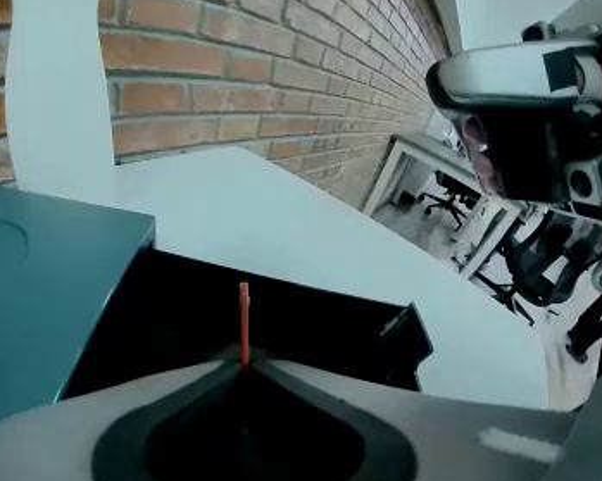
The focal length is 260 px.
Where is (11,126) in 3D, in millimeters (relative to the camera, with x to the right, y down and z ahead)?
(-208, -88, 108)

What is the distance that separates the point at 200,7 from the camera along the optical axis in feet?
0.92

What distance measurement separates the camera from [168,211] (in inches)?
10.61

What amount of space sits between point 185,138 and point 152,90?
105mm

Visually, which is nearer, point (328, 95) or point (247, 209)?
point (247, 209)

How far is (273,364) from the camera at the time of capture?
9.9 centimetres

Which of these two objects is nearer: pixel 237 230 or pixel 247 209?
pixel 237 230

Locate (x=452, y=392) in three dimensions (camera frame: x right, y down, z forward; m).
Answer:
(0.137, 0.129, 0.204)

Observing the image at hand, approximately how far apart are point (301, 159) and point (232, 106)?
348 millimetres

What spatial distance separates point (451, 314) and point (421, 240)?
2294 millimetres

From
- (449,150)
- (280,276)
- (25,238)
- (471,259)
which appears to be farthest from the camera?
(471,259)

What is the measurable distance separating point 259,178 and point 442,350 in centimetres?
33.5

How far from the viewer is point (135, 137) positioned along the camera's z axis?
12.36 inches

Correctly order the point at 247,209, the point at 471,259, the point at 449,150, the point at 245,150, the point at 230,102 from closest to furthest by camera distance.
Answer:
the point at 247,209 → the point at 230,102 → the point at 245,150 → the point at 449,150 → the point at 471,259

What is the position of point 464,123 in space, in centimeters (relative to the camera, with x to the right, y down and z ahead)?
(10.5, -7.1, 15.0)

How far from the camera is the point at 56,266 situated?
0.09 metres

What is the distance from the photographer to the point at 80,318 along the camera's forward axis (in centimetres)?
8.0

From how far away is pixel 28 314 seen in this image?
0.227ft

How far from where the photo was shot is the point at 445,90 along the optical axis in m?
0.12

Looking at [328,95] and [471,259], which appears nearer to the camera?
[328,95]

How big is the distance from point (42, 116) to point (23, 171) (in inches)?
1.95

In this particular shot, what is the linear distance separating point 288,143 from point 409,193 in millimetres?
2609

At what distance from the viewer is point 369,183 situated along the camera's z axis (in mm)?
1633
